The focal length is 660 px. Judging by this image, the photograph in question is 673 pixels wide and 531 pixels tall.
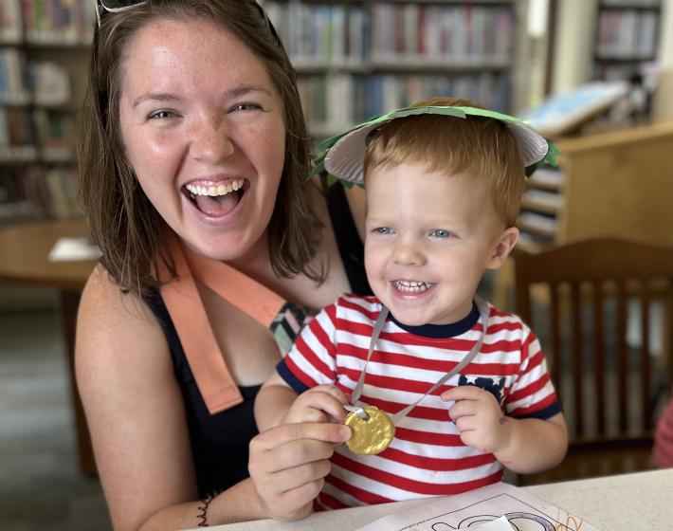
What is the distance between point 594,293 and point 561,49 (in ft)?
14.2

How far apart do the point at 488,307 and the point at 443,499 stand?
32cm

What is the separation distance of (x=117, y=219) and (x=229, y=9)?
39cm

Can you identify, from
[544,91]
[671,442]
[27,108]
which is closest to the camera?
[671,442]

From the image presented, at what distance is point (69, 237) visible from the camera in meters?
2.72

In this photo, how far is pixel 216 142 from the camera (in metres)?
0.99

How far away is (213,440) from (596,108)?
2.91m

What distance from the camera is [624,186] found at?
3166 mm

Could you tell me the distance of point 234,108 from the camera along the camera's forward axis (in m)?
1.02

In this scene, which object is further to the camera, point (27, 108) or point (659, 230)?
point (27, 108)

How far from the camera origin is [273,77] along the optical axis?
3.51ft

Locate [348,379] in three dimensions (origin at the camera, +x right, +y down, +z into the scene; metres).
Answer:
(0.02, 0.18, 1.01)

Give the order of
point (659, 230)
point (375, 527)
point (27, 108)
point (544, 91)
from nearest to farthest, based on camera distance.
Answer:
1. point (375, 527)
2. point (659, 230)
3. point (27, 108)
4. point (544, 91)

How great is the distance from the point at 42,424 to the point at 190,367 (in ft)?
7.41

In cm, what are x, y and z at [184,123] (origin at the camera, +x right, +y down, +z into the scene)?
(-23, -22, 100)

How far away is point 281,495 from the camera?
84cm

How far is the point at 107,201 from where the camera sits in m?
1.10

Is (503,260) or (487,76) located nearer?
(503,260)

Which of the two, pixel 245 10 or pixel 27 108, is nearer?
pixel 245 10

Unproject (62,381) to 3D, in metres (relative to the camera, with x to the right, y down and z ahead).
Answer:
(-1.44, 0.61, 3.43)

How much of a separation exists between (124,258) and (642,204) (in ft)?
9.25

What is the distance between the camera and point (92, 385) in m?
1.07

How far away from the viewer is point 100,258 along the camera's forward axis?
113cm
